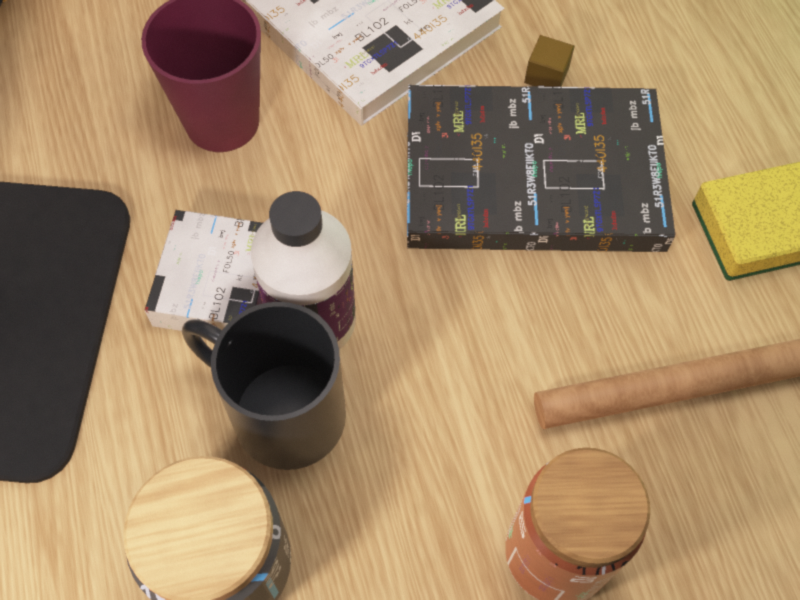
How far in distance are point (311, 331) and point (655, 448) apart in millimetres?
240

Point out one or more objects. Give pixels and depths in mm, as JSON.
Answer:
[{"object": "box", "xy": [204, 271], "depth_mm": 678}, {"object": "mug", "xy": [276, 379], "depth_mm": 668}]

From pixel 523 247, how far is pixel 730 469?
0.21 meters

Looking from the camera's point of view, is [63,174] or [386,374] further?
[63,174]

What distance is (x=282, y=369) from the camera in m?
0.67

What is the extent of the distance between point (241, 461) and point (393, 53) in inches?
13.25

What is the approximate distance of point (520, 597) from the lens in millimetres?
611

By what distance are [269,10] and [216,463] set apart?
0.40 metres

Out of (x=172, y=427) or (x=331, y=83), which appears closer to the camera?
(x=172, y=427)

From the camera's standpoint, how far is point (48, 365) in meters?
0.67

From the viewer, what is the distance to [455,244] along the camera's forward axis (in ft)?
2.34

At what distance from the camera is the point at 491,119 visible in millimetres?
742

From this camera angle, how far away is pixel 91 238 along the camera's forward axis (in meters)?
0.71

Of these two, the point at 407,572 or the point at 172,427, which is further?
the point at 172,427

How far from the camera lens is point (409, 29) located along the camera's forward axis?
30.77 inches

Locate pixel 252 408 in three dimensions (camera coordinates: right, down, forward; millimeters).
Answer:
(-98, 72, 659)

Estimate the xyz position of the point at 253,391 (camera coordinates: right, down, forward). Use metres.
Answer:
(-0.098, 0.061, 0.664)

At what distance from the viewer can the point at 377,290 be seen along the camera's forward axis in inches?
27.71
